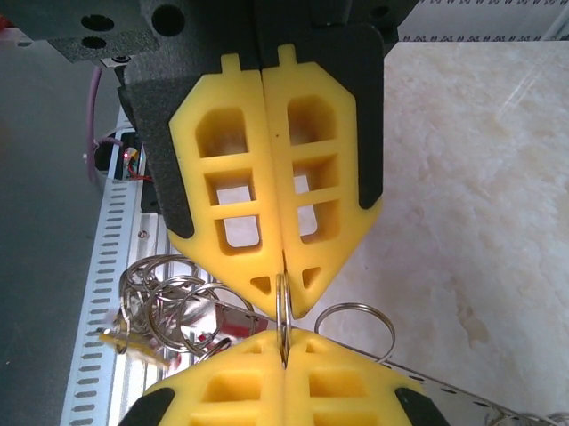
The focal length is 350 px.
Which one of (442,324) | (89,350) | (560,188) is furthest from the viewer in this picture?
(560,188)

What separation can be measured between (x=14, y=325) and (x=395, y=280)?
0.396 metres

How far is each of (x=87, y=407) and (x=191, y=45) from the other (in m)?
0.354

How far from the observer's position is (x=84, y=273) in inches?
14.66

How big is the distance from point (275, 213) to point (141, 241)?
35.7 cm

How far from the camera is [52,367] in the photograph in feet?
1.057

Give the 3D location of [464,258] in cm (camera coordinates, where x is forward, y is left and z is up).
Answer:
(41.4, -21.4, -5.4)

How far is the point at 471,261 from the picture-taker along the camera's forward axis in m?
0.413

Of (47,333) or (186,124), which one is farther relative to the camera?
(47,333)

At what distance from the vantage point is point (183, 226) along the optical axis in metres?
0.079

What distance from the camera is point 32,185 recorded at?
1.396ft

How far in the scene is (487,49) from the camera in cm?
65.5

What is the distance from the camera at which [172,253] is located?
15.48 inches

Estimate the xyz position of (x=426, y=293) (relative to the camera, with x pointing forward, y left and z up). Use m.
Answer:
(0.388, -0.159, -0.089)

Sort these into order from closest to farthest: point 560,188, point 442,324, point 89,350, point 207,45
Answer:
point 207,45 < point 89,350 < point 442,324 < point 560,188

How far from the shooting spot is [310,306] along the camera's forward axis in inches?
3.65

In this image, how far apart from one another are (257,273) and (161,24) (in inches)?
2.26

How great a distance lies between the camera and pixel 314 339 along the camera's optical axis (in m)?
0.083

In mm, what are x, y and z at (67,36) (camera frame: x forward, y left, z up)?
(79, 49, 40)

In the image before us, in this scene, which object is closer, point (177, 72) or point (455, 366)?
point (177, 72)

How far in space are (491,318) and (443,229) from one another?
0.372 feet

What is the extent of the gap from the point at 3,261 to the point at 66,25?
0.404 metres
